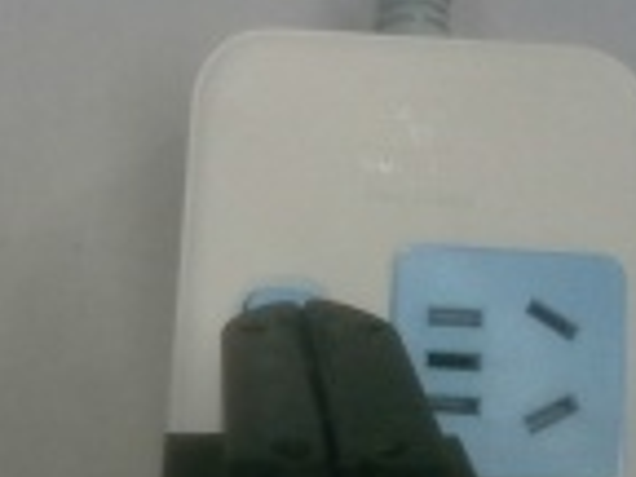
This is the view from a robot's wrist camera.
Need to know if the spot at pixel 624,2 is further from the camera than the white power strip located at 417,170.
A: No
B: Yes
B

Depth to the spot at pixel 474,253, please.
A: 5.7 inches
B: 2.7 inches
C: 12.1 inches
A

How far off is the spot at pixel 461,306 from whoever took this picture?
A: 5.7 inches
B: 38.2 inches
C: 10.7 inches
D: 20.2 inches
A

